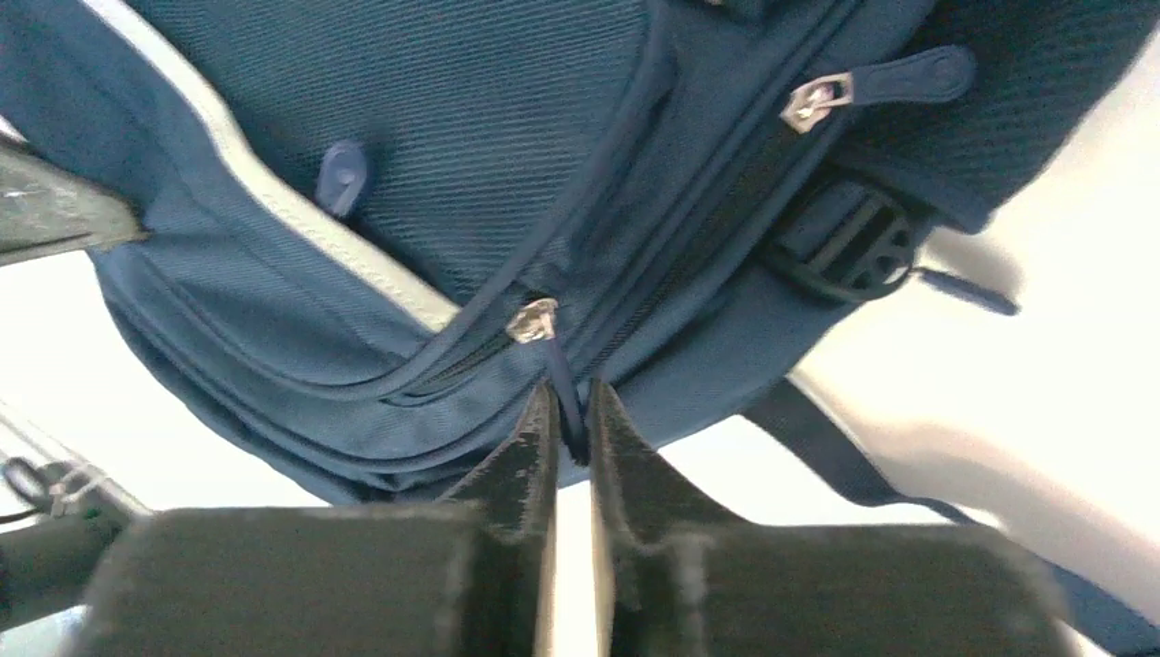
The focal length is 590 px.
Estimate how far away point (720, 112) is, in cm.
14.0
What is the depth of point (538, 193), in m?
0.14
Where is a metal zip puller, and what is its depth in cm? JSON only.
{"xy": [928, 75], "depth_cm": 13.8}
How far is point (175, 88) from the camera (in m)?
0.18
